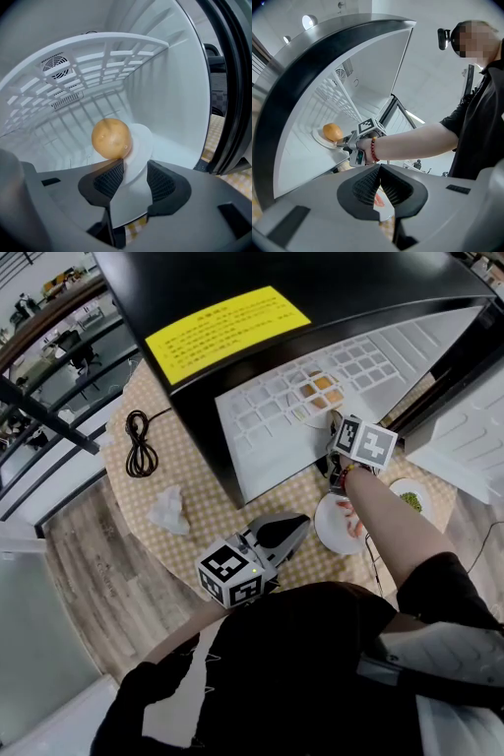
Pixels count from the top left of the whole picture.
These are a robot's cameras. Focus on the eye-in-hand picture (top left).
point (x=124, y=77) distance from viewpoint (centimeters): 18
shallower of point (x=162, y=103) and point (x=189, y=89): point (x=189, y=89)
estimated depth of point (x=168, y=83) (centimeters): 9
